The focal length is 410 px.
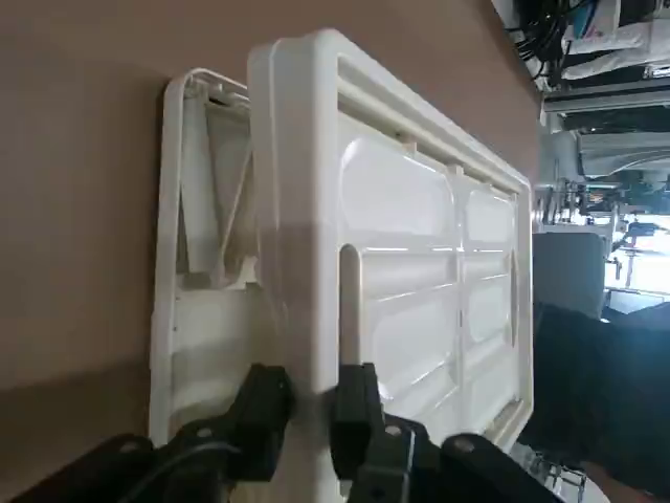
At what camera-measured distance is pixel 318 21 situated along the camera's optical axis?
293 millimetres

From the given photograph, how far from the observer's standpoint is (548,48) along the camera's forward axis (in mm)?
754

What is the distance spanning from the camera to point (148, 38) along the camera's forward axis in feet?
0.651

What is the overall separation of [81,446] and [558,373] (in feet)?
3.313

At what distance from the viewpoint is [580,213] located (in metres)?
5.497

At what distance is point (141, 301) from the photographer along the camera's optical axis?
20.9cm

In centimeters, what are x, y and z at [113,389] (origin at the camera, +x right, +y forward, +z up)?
(-11.3, 20.1, -6.7)

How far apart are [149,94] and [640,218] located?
6.347 metres

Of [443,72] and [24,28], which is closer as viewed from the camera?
[24,28]

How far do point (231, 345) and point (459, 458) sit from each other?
0.173 metres

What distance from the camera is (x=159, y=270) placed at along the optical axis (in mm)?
208

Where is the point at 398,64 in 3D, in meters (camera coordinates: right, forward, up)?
(0.058, 0.387, 0.184)

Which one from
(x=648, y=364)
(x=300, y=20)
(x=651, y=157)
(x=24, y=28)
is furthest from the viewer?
(x=651, y=157)

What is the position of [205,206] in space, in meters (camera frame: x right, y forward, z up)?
(-0.070, 0.213, 0.026)

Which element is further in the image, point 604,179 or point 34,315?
point 604,179

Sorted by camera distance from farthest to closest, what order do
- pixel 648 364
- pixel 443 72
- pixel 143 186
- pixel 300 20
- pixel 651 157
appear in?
pixel 651 157, pixel 648 364, pixel 443 72, pixel 300 20, pixel 143 186

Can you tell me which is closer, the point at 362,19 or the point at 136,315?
the point at 136,315

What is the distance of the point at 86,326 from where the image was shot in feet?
0.620

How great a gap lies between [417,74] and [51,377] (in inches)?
15.77

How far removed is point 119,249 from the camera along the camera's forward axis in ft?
0.649

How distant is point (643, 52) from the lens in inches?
120.90

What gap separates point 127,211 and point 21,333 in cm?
6.9

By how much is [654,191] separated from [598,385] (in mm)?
5546
